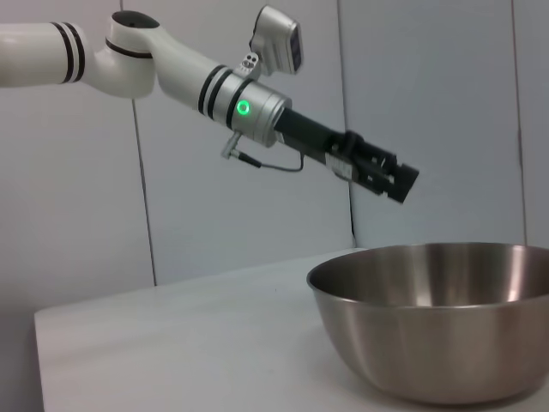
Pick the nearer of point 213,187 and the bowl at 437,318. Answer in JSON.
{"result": "bowl at 437,318"}
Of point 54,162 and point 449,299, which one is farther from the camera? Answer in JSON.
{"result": "point 54,162"}
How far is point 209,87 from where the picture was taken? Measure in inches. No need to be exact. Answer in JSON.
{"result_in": 20}
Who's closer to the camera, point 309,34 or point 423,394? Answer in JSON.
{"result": "point 423,394"}
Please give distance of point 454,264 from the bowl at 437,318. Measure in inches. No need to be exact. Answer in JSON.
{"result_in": 6}
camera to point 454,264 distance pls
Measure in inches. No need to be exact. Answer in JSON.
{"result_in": 19}
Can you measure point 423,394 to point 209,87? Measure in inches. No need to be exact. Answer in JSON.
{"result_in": 13}
